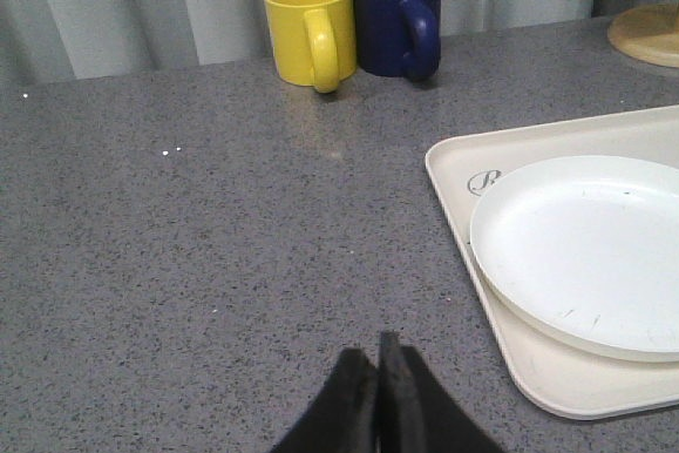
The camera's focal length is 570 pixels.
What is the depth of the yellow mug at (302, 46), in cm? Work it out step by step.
Actual span ≈ 8.1 cm
Edge pixels: (273, 46), (354, 46)
Span in pixels = 354 − 273 = 81 px
Distance from the camera = focal length × actual span ÷ span in pixels = 570 × 8.1 ÷ 81 = 57.0 cm
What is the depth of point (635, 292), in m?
0.35
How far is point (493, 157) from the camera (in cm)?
47.4
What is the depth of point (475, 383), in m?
0.31
